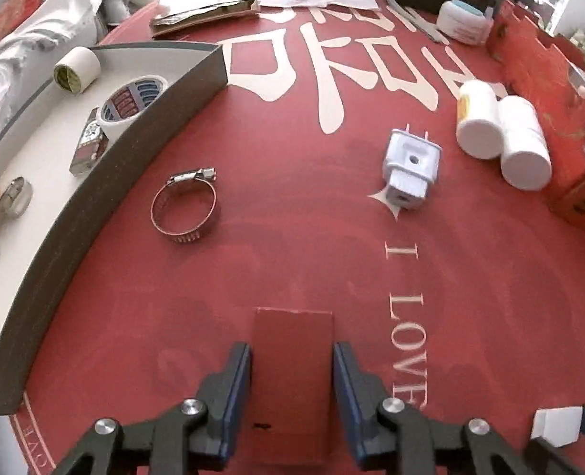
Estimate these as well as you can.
Identify the one closer to the camera: the surface at (326, 370) or the surface at (451, 73).
A) the surface at (326, 370)
B) the surface at (451, 73)
Answer:
A)
From this vantage point, how far off is the surface at (395, 245)?
A) 10.2cm
B) 14.3cm
Answer:
B)
The surface at (156, 387) — depth?
A) 16.2cm
B) 11.4cm
Answer:
B)
Is the surface at (89, 73) in excess of 9cm from the lens?
A) No
B) Yes
Answer:
B)
Say the depth of the surface at (257, 371).
A) 5.4cm
B) 2.7cm
C) 10.8cm
D) 1.3cm
Answer:
C)
Depth to the surface at (238, 360), please.
A) 19.5cm
B) 9.9cm
Answer:
B)
